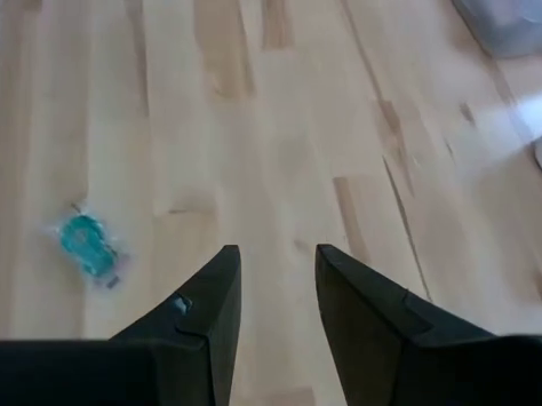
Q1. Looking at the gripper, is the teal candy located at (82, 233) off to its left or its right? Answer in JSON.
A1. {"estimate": "left"}

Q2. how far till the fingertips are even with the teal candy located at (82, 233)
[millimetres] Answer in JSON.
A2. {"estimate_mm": 121}

